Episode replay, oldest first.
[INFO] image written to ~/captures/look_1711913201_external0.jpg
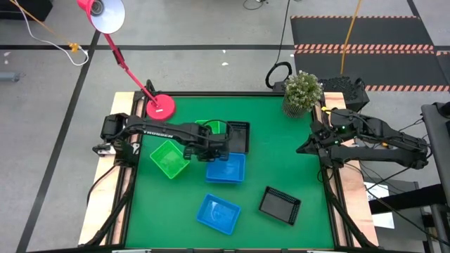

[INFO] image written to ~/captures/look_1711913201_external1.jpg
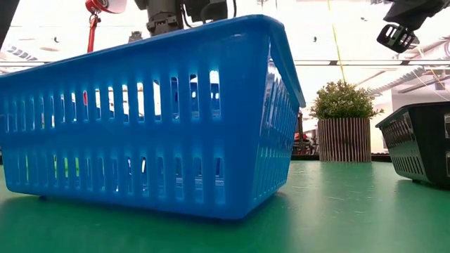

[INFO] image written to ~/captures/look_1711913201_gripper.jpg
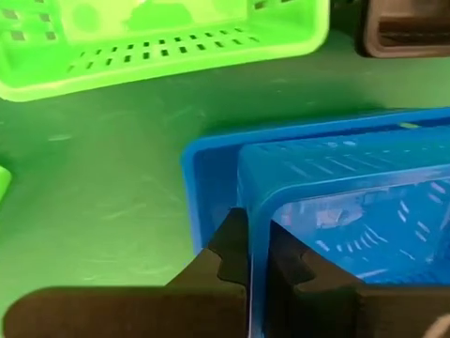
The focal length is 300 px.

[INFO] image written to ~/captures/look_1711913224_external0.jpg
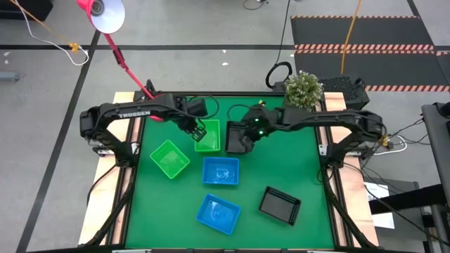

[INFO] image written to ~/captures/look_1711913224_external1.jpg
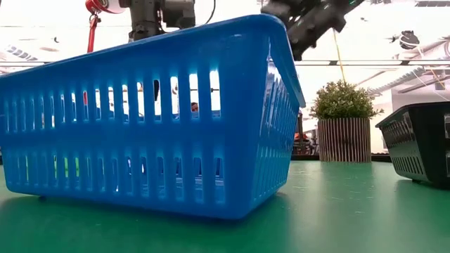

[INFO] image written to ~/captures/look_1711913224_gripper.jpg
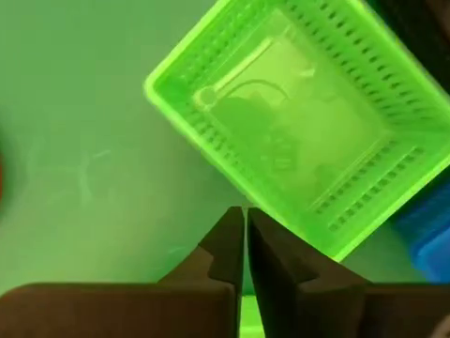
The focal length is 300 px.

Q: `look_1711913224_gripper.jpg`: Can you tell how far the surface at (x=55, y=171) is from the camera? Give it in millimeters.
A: 237mm.
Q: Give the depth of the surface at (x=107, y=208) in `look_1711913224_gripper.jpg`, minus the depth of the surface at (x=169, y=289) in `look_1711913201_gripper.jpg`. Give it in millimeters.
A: 207mm.
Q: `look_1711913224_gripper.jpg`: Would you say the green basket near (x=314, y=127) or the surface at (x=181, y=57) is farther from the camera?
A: The green basket near (x=314, y=127).
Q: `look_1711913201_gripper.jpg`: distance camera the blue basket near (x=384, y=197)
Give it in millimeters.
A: 152mm.
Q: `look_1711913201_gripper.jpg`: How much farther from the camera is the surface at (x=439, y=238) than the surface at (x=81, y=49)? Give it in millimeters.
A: 33mm.
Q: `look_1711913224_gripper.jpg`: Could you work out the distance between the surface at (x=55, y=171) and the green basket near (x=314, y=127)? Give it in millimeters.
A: 203mm.
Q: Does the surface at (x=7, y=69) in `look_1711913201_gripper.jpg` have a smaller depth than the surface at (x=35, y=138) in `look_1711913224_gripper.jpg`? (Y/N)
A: Y.
